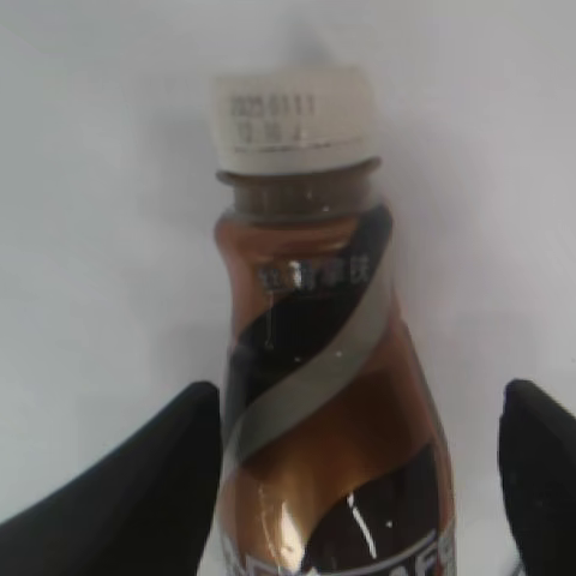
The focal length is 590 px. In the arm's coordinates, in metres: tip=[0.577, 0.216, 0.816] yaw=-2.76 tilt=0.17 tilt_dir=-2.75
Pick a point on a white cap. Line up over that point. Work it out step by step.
White cap: pixel (300, 120)
Spot straight below the gripper: (361, 418)
Error right in the image: about -0.010 m
Error up in the image: about 0.059 m
Image right, in the arm's axes = (cos(yaw), sin(yaw)) = (cos(-2.76), sin(-2.76)) = (-0.928, -0.372)
Image up, in the arm's axes = (-sin(yaw), cos(yaw)) = (0.372, -0.928)
Move = error right * image right + error up * image up = -0.010 * (-0.928, -0.372) + 0.059 * (0.372, -0.928) = (0.031, -0.051) m
New position = tip + move = (0.577, 0.216) + (0.031, -0.051) = (0.608, 0.165) m
Length of the move = sqrt(0.031^2 + (-0.051)^2) = 0.060 m
Lined up already (within 0.02 m)? 0.060 >= 0.02, so no
